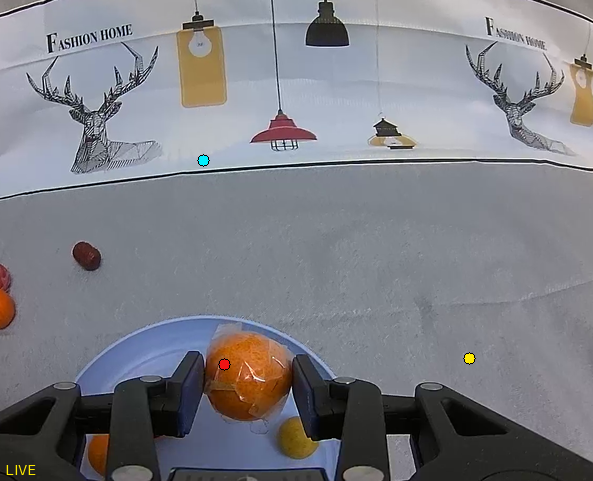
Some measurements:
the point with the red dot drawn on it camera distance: 132 mm
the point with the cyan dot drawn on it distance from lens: 443 mm
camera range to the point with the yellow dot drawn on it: 265 mm
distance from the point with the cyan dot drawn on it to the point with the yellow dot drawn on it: 349 mm
